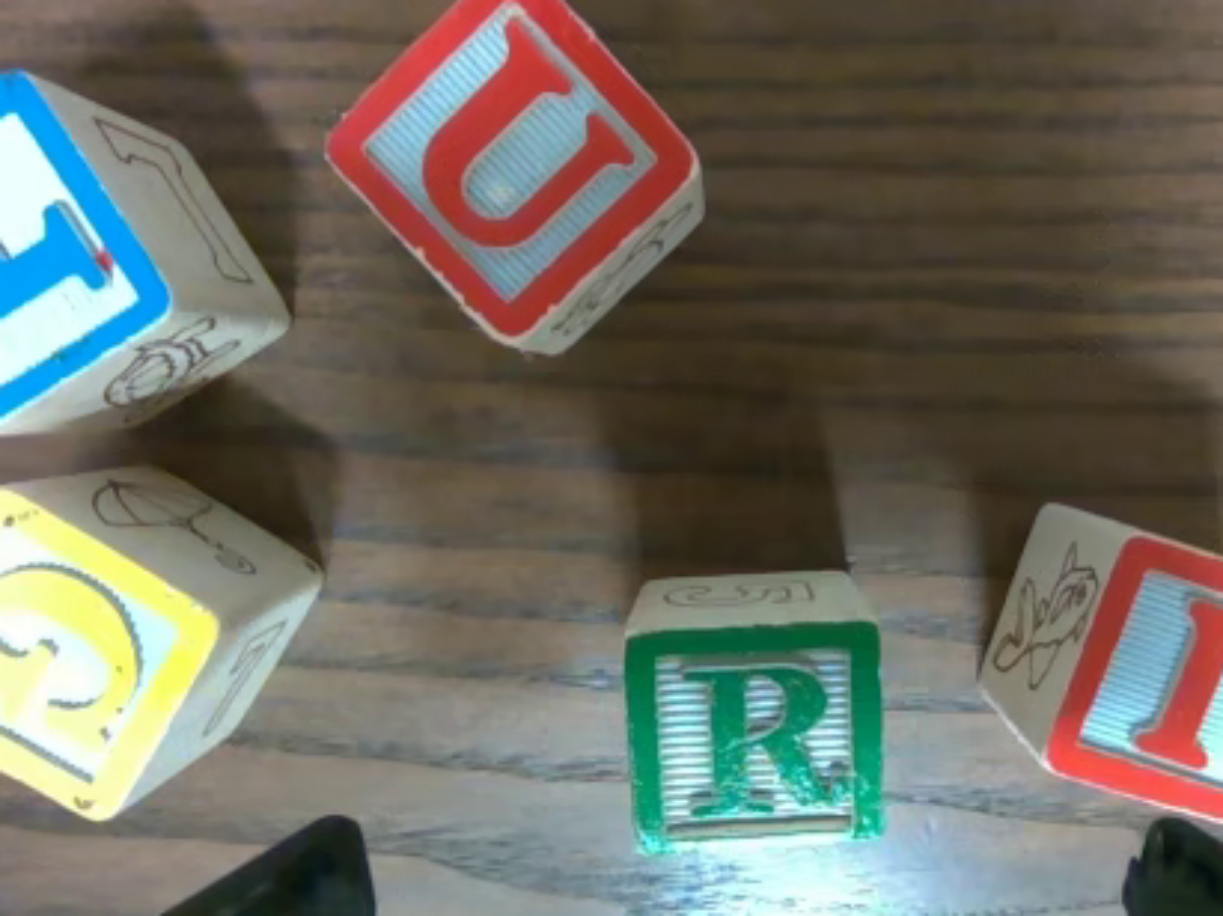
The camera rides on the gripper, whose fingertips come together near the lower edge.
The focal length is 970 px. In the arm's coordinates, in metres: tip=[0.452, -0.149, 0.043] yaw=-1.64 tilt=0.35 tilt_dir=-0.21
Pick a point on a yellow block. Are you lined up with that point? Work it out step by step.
Yellow block: pixel (55, 649)
Where the gripper would land: (729, 810)
Error right in the image ~ -0.076 m
Error up in the image ~ 0.019 m
Image right, in the arm's axes = (cos(yaw), sin(yaw)) = (cos(-1.64), sin(-1.64)) = (-0.069, -0.998)
Image up, in the arm's axes = (-sin(yaw), cos(yaw)) = (0.998, -0.069)
Move = error right * image right + error up * image up = -0.076 * (-0.069, -0.998) + 0.019 * (0.998, -0.069) = (0.024, 0.075) m
Goal = tip + move = (0.452, -0.149) + (0.024, 0.075) = (0.476, -0.074) m
Distance to move = sqrt(0.024**2 + 0.075**2) = 0.079 m
Lined up (within 0.02 m)? 0.079 >= 0.02, so no
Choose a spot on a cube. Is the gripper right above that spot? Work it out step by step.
Cube: pixel (114, 608)
Where the gripper would land: (729, 810)
Error right in the image ~ -0.069 m
Error up in the image ~ 0.023 m
Image right, in the arm's axes = (cos(yaw), sin(yaw)) = (cos(-1.64), sin(-1.64)) = (-0.069, -0.998)
Image up, in the arm's axes = (-sin(yaw), cos(yaw)) = (0.998, -0.069)
Move = error right * image right + error up * image up = -0.069 * (-0.069, -0.998) + 0.023 * (0.998, -0.069) = (0.028, 0.067) m
Goal = tip + move = (0.452, -0.149) + (0.028, 0.067) = (0.480, -0.082) m
Distance to move = sqrt(0.028**2 + 0.067**2) = 0.073 m
Lined up (within 0.02 m)? 0.073 >= 0.02, so no
